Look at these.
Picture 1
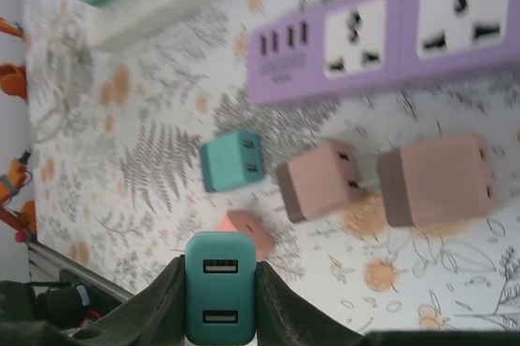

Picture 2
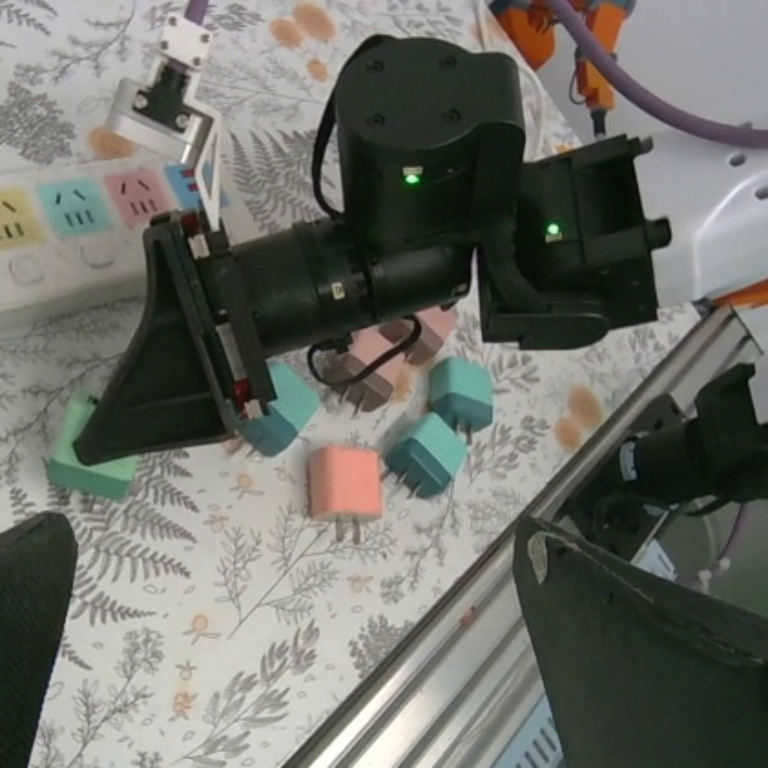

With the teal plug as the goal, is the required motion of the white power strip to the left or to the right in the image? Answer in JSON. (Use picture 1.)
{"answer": "right"}
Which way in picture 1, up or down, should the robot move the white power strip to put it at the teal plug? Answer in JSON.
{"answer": "down"}
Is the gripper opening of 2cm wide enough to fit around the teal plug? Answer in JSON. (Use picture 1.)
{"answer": false}
